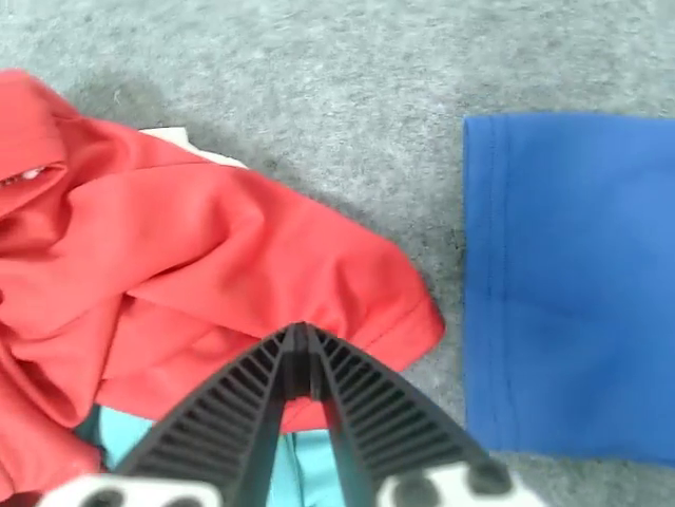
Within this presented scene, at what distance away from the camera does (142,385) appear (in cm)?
17.3

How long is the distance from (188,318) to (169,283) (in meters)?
0.015

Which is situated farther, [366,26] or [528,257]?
[366,26]

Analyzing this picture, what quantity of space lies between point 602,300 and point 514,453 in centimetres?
7.5

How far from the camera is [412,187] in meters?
0.232

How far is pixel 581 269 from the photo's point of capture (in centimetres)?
20.3

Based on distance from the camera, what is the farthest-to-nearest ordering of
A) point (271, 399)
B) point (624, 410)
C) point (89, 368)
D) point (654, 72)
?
point (654, 72), point (624, 410), point (89, 368), point (271, 399)

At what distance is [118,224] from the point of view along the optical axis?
0.174 metres

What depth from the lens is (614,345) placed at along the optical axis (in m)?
0.196

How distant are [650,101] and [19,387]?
0.285 m

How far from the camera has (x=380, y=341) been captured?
210 mm

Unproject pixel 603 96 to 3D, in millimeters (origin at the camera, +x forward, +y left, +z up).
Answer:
(226, -127, 75)

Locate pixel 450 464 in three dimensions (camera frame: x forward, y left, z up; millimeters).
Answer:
(81, -20, -35)

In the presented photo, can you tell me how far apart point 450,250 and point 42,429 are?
0.581ft

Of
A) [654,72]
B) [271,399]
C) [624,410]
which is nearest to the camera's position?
[271,399]

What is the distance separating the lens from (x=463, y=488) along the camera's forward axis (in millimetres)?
73

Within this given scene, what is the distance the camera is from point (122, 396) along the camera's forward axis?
17.2cm

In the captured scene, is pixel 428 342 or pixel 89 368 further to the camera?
pixel 428 342

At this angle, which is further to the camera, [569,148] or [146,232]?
[569,148]

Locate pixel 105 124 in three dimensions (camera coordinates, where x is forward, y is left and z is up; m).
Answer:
(0.203, 0.098, 0.055)

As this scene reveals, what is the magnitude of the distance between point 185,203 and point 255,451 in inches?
4.67

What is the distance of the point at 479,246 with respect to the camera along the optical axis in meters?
0.208

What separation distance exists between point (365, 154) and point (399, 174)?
0.066ft
